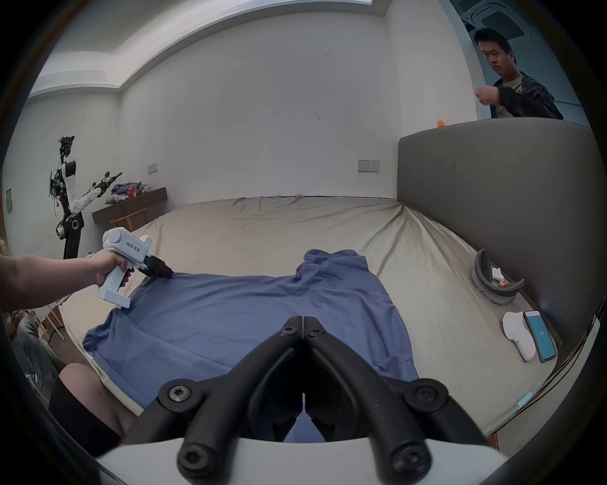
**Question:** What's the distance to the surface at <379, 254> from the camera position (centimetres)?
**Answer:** Around 52.4 cm.

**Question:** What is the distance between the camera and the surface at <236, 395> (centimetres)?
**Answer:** Around 4.2 cm.

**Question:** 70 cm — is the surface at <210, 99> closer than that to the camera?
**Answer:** Nope.

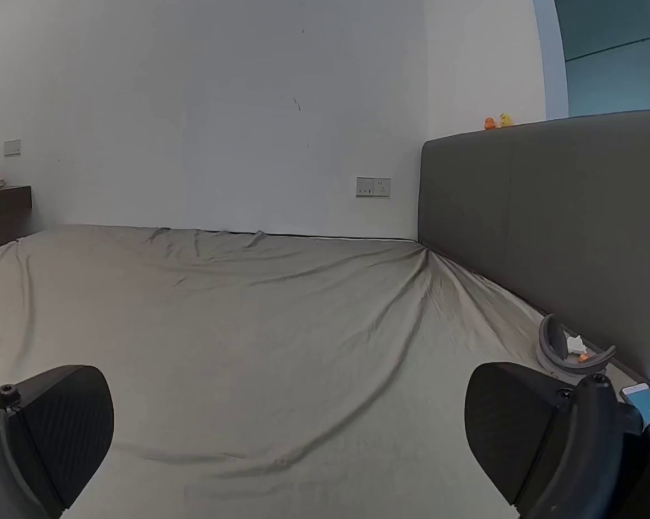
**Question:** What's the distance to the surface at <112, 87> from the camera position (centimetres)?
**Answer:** Around 120.8 cm.

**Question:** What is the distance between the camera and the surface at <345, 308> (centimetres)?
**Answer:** Around 76.8 cm.

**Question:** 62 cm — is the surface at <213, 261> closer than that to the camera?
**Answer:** Nope.

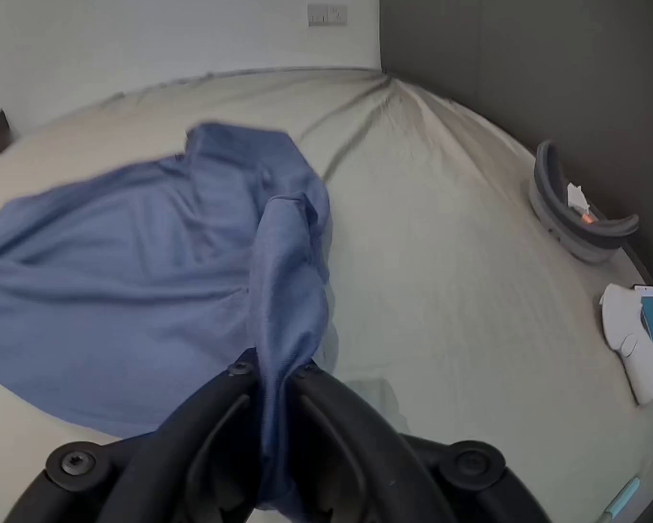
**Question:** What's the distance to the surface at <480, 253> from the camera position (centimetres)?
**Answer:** Around 23.8 cm.

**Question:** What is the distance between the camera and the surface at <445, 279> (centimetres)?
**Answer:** Around 21.7 cm.

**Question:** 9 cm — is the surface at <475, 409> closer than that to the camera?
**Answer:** Nope.

